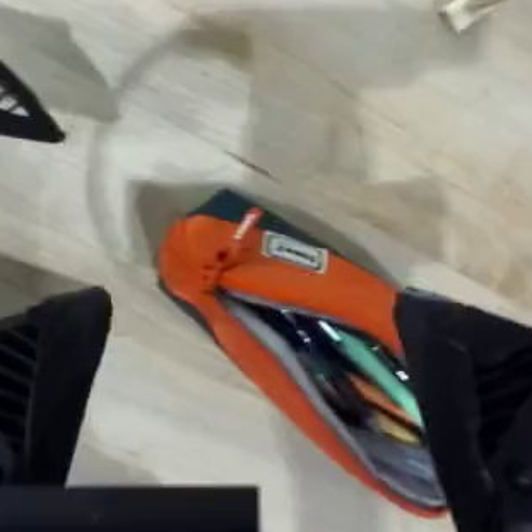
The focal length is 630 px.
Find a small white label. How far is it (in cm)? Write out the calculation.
Position in the image: (284, 248)
Edge pixels: (265, 242), (327, 261)
Span in the image = sqrt((327 - 265)^2 + (261 - 242)^2) = 65 px
True span ≈ 3.7 cm
Depth = focal length * true span / span in the image = 630 * 3.7 / 65 = 35.9 cm
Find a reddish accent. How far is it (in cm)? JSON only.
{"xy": [341, 293], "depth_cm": 33.9}
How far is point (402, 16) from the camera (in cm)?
35.8
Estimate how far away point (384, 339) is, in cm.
35.0
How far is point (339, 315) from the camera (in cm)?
33.5
